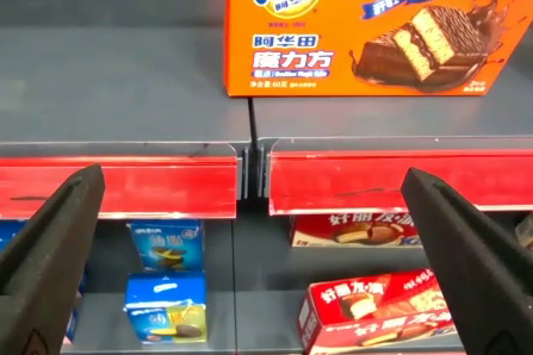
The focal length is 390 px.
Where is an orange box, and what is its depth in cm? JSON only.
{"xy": [372, 36], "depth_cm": 22.8}
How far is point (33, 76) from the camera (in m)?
0.27
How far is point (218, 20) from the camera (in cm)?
31.7
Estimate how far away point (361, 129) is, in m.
0.24
